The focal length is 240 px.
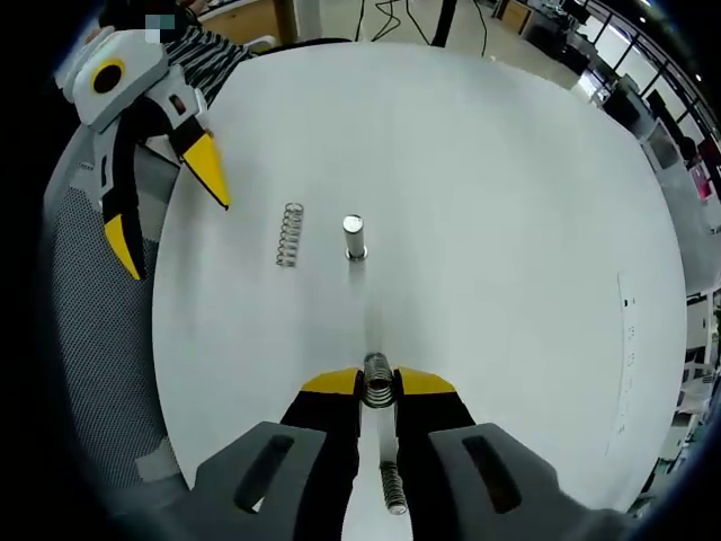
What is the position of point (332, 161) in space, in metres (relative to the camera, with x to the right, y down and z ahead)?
(-0.035, -0.100, 0.209)

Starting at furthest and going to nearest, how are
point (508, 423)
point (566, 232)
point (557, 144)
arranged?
point (557, 144) → point (566, 232) → point (508, 423)

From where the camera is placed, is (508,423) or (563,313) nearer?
(508,423)

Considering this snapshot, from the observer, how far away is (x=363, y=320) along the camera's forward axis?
0.17 meters

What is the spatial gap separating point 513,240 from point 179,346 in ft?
1.07

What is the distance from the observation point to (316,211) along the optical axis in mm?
195

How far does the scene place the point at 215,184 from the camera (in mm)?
117

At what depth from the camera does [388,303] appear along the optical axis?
0.584ft

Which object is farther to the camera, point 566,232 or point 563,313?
point 566,232

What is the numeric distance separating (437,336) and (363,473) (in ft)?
0.44

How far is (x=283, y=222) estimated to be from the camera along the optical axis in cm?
19.2

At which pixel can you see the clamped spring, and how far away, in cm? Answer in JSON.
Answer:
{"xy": [380, 382], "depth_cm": 11.0}

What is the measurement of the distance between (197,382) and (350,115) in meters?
0.31

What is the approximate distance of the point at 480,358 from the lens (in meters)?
0.17

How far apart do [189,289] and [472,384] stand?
26.0 centimetres

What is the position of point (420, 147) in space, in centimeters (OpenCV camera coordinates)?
(5.1, -12.1, 21.6)

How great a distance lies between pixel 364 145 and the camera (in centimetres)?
21.4

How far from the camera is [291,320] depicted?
0.567 ft
